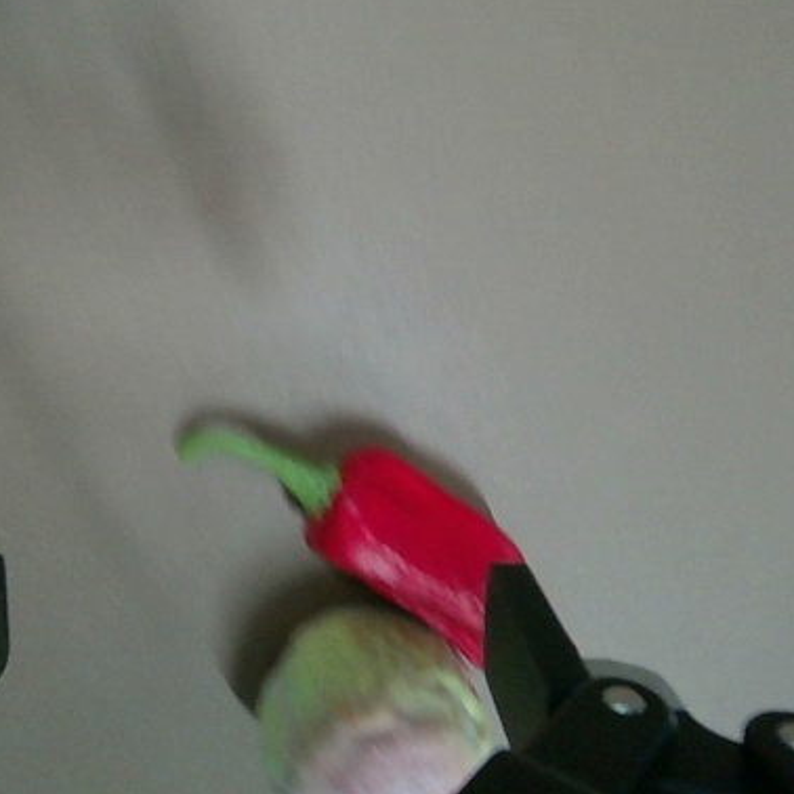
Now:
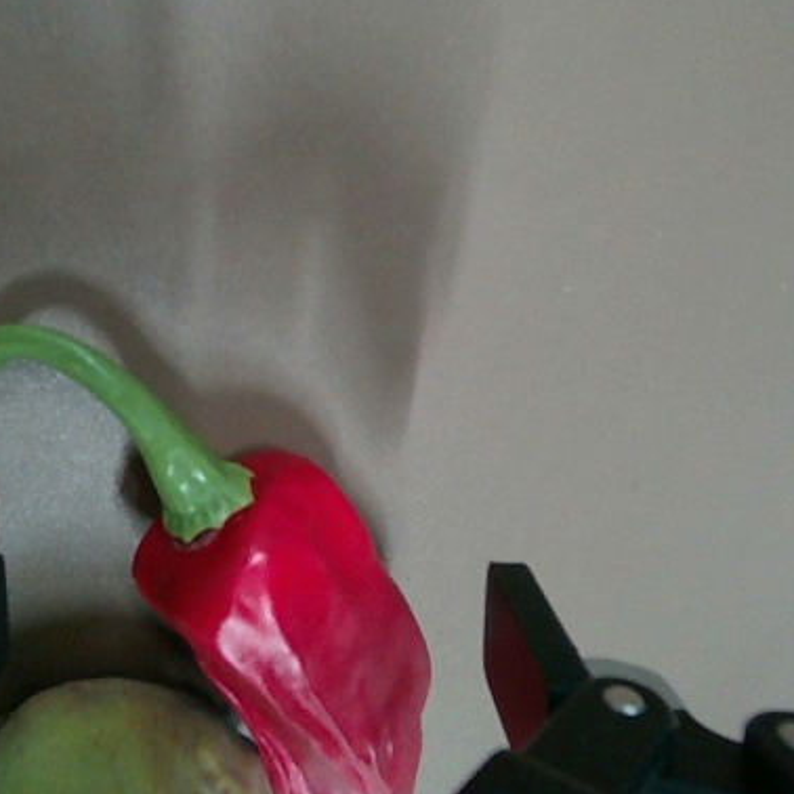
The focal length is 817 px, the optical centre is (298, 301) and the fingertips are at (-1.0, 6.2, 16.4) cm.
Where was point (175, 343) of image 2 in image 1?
[279, 414]
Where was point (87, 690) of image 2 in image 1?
[323, 623]
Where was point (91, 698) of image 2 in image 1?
[325, 626]
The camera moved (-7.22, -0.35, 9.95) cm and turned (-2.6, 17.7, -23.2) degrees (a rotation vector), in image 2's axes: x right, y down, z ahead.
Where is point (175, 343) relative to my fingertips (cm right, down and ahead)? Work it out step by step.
Same point in image 1: (279, 414)
Lens distortion: small
Corrected for the turn = (279, 414) rotated by (2.6, -17.7, 23.2) degrees = (-15, 313)
Shift in x = -15 − 175 = -190 px
Pixels from centre = -15 − 298 = -313 px
Depth = (focal length × move right − pixels from centre × move ahead) / shift = (817 × (-7.22) − (-313) × 9.95) / (-190) = (-5898.74 − (-3114.35)) / (-190) = -2784.39 / (-190) = 14.7 cm
Right of the camera = (x − centre x) × depth / focal length = (175 − 298) × 14.7 / 817 = -2.2 cm
Down from the camera = (y − centre y) × depth / focal length = (343 − 301) × 14.7 / 817 = 0.8 cm
From the fingertips = (right, down, depth) − fingertips = (-2.2, 0.8, 14.7) − (-1.0, 6.2, 16.4) = (-1.2, -5.4, -1.7) cm
Between the fingers? no
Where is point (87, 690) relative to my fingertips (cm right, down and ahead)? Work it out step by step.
Same point in image 1: (323, 623)
Lens distortion: small
Corrected for the turn = (323, 623) rotated by (2.6, -17.7, 23.2) degrees = (-57, 531)
Shift in y = 531 − 690 = -159 px
Pixels from centre = 531 − 301 = 230 px
Depth = (focal length × move down − pixels from centre × move ahead) / shift = (817 × (-0.35) − 230 × 9.95) / (-159) = (-285.95 − 2288.5) / (-159) = -2574.45 / (-159) = 16.2 cm
Right of the camera = (x − centre x) × depth / focal length = (87 − 298) × 16.2 / 817 = -4.2 cm
Down from the camera = (y − centre y) × depth / focal length = (690 − 301) × 16.2 / 817 = 7.7 cm
From the fingertips = (right, down, depth) − fingertips = (-4.2, 7.7, 16.2) − (-1.0, 6.2, 16.4) = (-3.2, 1.5, -0.2) cm
Between the fingers? maybe
